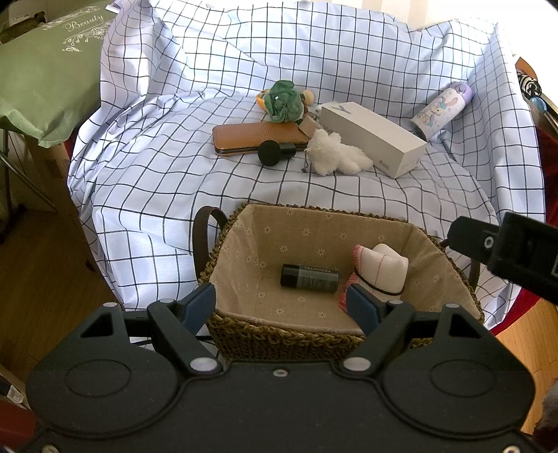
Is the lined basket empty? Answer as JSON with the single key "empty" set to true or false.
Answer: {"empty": false}
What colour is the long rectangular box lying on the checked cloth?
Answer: White
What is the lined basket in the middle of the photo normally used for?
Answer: It is used for holding and storing things.
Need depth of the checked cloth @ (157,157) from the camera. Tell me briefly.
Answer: Looks like 35.0 centimeters.
